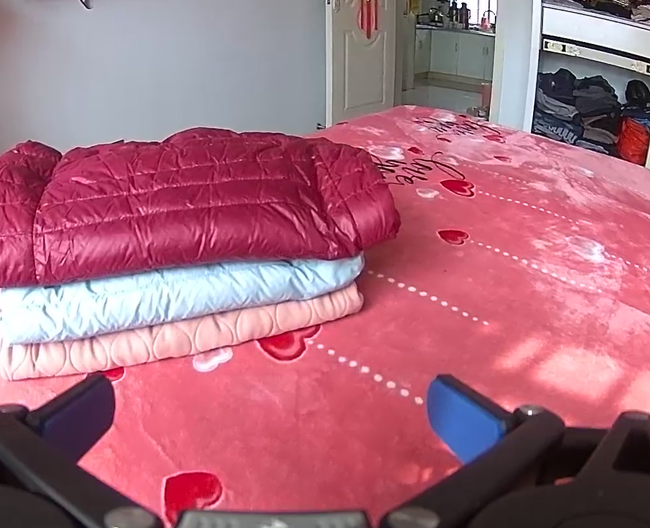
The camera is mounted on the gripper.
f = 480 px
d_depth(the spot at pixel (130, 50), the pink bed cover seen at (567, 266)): 81 cm.
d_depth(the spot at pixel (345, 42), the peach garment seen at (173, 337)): 209 cm.
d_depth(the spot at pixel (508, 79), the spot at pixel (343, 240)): 196 cm.
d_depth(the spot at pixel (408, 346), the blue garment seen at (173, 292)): 11 cm.
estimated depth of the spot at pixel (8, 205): 38 cm.
